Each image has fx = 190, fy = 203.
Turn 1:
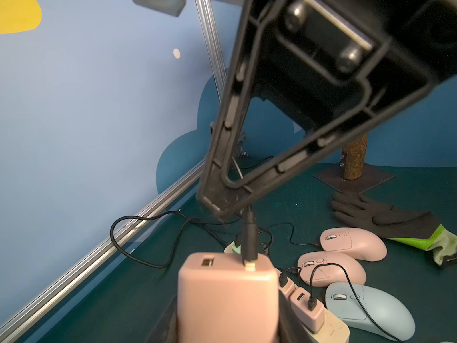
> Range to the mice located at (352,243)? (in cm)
35.2 cm
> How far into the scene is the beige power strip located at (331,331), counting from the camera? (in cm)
25.3 cm
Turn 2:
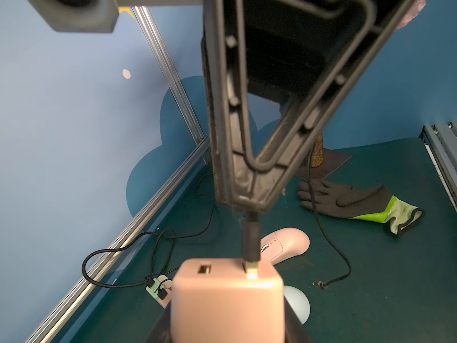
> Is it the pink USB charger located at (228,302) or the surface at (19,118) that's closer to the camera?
The pink USB charger located at (228,302)
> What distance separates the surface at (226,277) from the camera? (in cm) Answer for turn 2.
6.7 cm
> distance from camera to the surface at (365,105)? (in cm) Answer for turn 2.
54.0 cm
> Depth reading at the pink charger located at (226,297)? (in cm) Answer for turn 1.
7.0 cm
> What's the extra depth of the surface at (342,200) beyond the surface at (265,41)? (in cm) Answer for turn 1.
38.1 cm
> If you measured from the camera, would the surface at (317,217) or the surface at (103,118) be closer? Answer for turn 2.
The surface at (317,217)
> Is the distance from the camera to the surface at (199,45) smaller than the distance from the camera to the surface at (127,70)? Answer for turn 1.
No
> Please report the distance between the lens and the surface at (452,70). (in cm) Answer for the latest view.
46.0 cm
